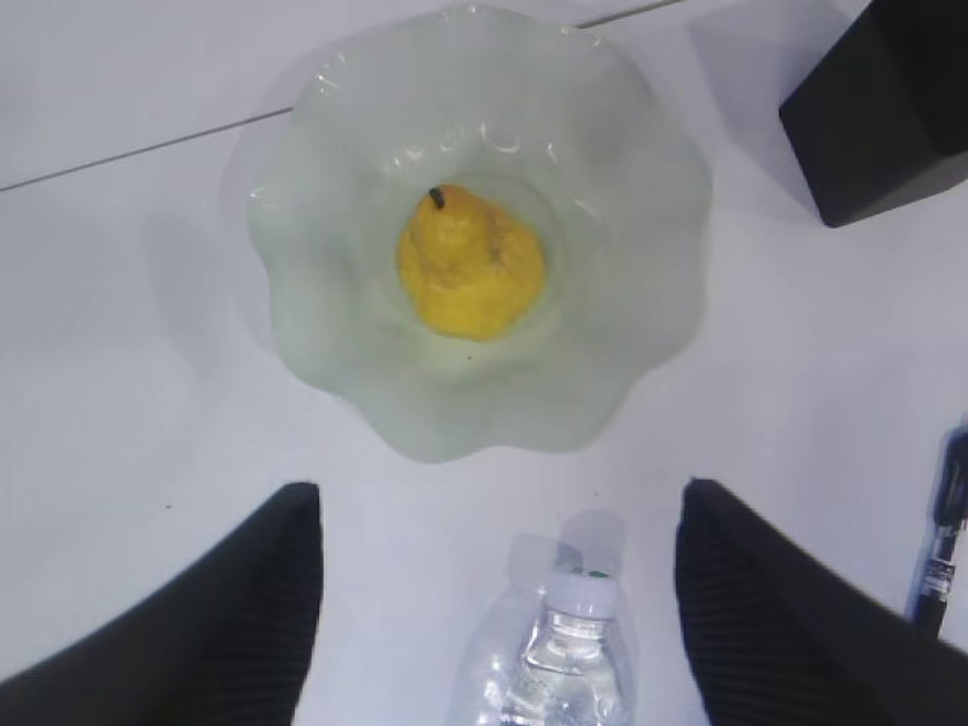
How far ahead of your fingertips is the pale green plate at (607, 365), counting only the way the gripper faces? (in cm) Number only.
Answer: 22.6
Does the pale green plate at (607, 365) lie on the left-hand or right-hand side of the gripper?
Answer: right
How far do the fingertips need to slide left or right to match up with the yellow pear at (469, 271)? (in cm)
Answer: 1.0 left
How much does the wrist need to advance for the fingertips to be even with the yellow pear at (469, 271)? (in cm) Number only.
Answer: 21.7
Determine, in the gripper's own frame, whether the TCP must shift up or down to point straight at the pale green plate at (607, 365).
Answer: down
